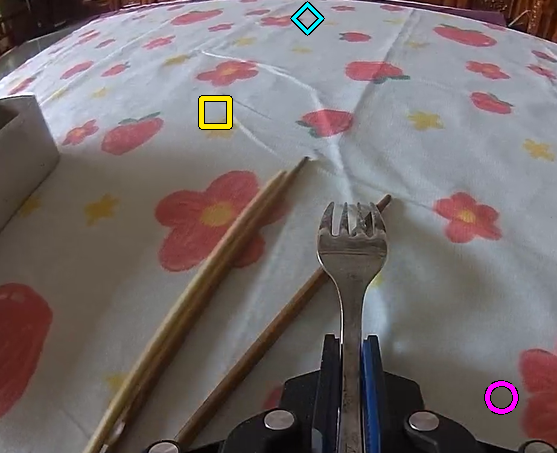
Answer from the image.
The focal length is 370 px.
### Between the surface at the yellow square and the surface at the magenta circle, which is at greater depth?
the surface at the yellow square

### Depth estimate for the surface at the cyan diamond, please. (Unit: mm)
approx. 422 millimeters

